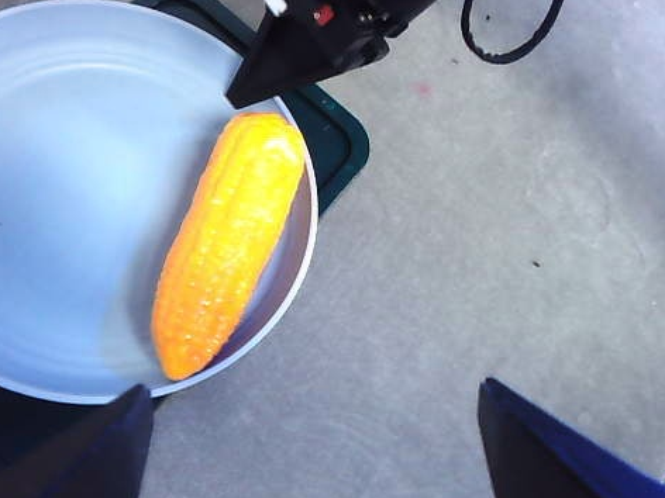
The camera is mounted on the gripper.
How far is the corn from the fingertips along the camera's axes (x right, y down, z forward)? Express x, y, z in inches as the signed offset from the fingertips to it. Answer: (-1.6, -1.4, 6.6)
